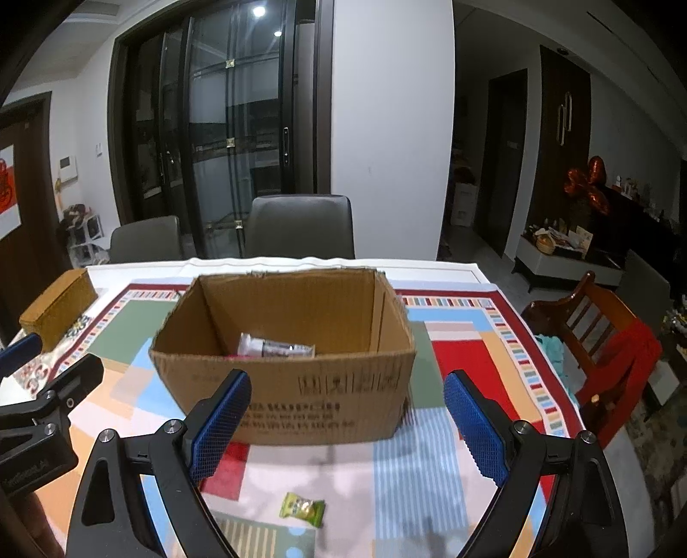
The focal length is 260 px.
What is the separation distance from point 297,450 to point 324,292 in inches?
7.66

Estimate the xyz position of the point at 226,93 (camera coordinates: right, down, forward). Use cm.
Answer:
(-68.0, -113.5, 104.4)

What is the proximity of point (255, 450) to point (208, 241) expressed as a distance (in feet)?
5.430

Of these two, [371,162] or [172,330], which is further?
[371,162]

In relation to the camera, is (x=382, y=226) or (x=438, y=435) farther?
(x=382, y=226)

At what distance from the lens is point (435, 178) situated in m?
1.195

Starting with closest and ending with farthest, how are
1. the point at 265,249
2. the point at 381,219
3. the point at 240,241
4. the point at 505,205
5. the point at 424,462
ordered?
the point at 424,462
the point at 265,249
the point at 381,219
the point at 240,241
the point at 505,205

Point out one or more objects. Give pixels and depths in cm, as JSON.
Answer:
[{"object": "open cardboard box", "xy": [291, 385], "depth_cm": 20.1}, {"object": "green candy", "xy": [302, 508], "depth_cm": 19.5}]

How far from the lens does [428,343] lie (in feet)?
1.388

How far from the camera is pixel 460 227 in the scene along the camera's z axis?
3.282 meters

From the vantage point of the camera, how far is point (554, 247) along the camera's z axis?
164.5 cm

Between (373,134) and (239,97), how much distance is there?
78.8cm

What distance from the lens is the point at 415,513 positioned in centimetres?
19.9

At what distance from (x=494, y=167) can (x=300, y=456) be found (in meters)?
3.404

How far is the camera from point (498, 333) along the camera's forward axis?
17.19 inches

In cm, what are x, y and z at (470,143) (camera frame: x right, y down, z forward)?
(167.1, -207.1, 289.1)

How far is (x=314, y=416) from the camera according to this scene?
0.228 metres

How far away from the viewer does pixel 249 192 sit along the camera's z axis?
139.5cm
